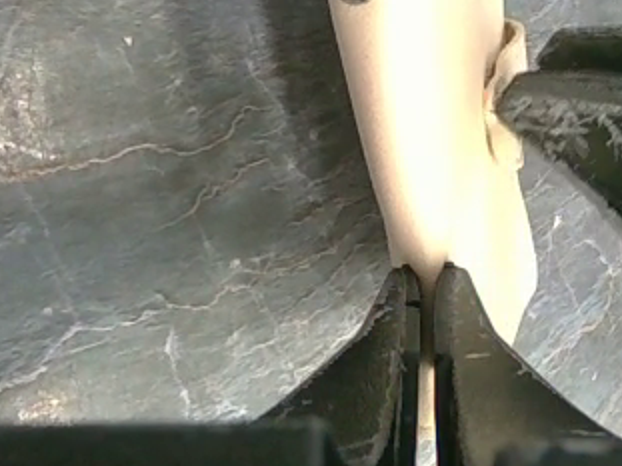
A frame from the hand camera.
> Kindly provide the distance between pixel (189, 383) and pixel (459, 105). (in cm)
I get 8.0 centimetres.
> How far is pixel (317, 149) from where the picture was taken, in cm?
Estimated at 17.5 centimetres.
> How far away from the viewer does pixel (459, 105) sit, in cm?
Depth: 13.6 centimetres.
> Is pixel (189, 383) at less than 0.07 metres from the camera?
nope
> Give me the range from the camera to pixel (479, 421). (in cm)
Its depth is about 7.8 centimetres.
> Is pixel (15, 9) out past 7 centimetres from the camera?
yep
